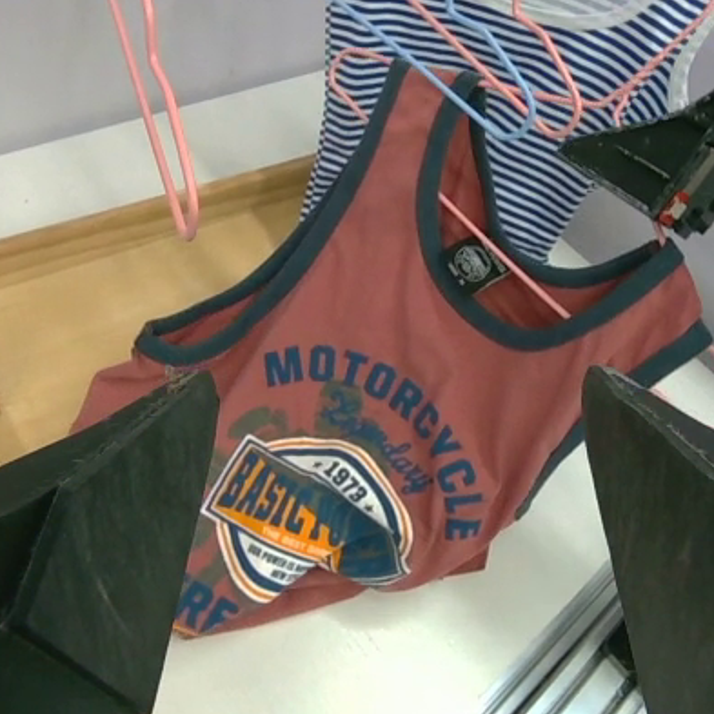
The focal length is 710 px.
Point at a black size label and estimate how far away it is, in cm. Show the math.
Location: (469, 262)
Endpoints: (462, 240), (487, 286)
Size in pixels = sqrt((487 - 462)^2 + (286 - 240)^2) = 52 px
Actual size ≈ 3.6 cm
Distance from the camera = focal length * actual size / size in pixels = 710 * 3.6 / 52 = 49.2 cm
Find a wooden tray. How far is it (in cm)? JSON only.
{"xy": [62, 295], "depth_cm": 66.0}
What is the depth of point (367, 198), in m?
0.51
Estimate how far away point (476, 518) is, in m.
0.49
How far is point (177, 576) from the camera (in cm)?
12.4
